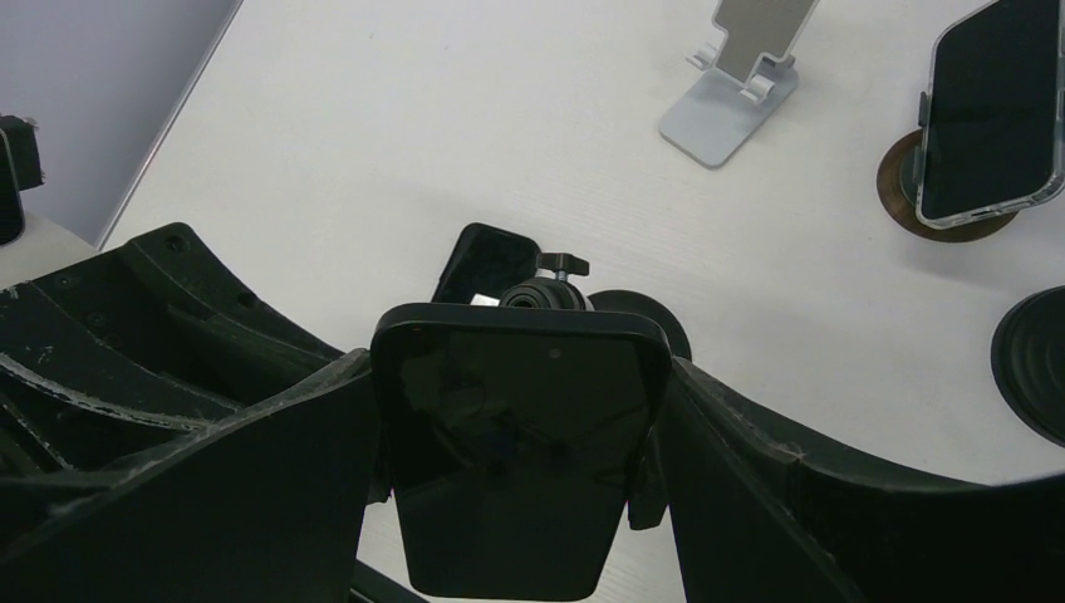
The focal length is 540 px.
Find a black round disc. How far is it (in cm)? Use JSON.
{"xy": [1030, 336], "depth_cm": 35.6}
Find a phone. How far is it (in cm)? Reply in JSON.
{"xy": [519, 390], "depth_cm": 12.8}
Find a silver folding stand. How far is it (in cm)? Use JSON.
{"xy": [749, 82], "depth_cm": 40.8}
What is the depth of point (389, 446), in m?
0.141
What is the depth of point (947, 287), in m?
0.386
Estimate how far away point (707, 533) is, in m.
0.104
